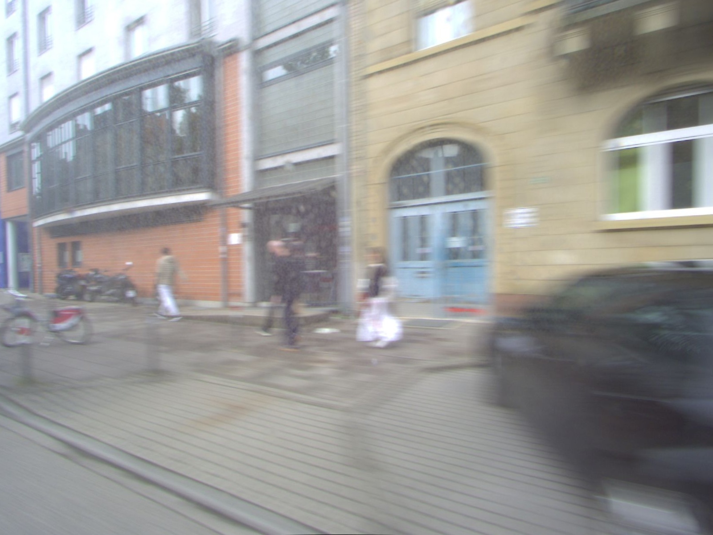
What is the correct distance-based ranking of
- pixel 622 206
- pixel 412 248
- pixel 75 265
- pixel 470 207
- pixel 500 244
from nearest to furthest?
pixel 622 206, pixel 500 244, pixel 470 207, pixel 412 248, pixel 75 265

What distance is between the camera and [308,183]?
1068 cm

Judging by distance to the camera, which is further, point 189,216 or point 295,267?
point 189,216

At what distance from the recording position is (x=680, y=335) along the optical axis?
255 cm

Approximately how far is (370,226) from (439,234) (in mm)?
1577

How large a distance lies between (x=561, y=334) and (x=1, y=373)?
704 cm

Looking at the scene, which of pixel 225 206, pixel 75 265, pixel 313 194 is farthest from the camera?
pixel 75 265

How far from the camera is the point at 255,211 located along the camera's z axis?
12.0 metres

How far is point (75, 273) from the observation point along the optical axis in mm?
16067

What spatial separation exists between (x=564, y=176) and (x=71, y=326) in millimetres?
9053

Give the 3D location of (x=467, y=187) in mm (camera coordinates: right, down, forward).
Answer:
(3527, -2460, 14224)

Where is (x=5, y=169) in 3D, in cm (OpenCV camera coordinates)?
(-1822, -491, 2204)

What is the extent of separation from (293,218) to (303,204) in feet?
7.45

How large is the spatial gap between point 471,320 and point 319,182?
4.62m

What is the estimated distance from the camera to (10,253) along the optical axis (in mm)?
23341

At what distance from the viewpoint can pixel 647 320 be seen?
9.05 ft

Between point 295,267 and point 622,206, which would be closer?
point 295,267

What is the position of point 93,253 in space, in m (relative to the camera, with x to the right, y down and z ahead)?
(-10.58, -0.55, 17.15)

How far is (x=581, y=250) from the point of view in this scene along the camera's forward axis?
24.3 ft

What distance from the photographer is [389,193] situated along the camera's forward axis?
1003 centimetres

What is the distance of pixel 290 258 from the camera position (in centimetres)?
695

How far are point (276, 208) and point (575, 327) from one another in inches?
396

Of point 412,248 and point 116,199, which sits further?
point 116,199
